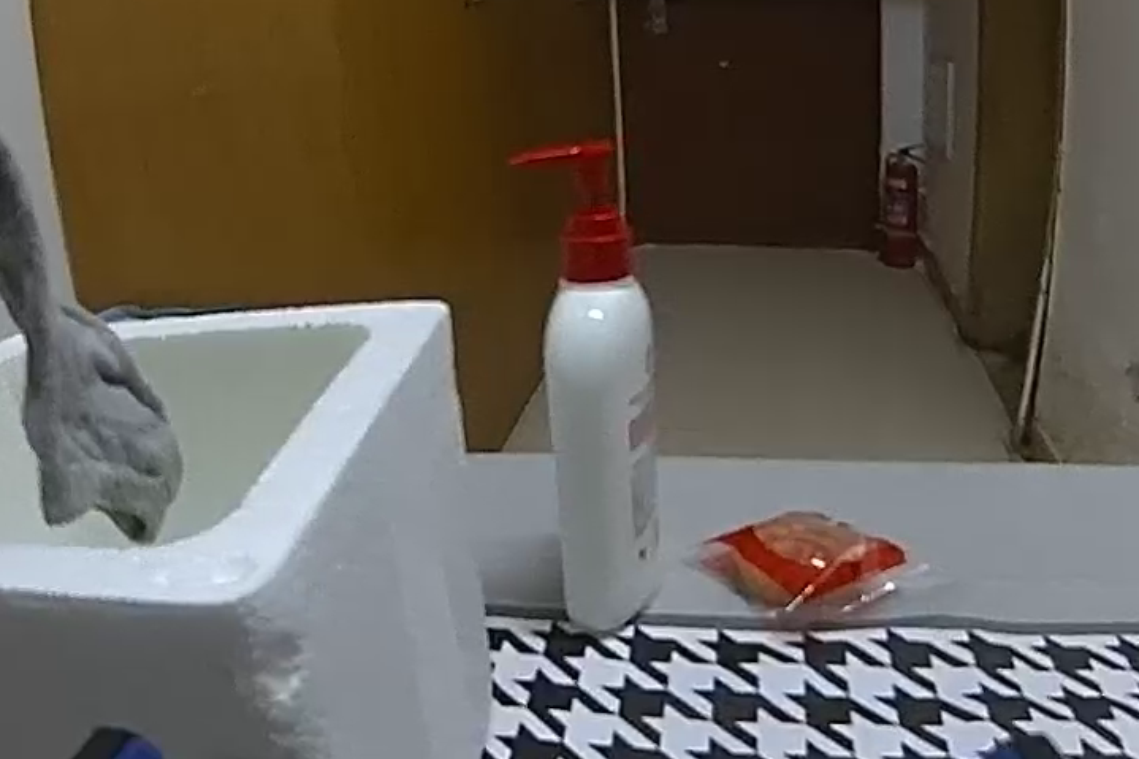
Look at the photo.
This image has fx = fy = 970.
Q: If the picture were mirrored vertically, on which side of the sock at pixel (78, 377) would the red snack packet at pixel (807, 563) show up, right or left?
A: right
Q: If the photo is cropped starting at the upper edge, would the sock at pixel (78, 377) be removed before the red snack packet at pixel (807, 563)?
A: yes
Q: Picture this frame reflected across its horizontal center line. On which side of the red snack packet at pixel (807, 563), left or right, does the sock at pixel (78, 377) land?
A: left
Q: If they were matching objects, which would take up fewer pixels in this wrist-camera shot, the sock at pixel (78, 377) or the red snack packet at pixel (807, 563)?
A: the red snack packet
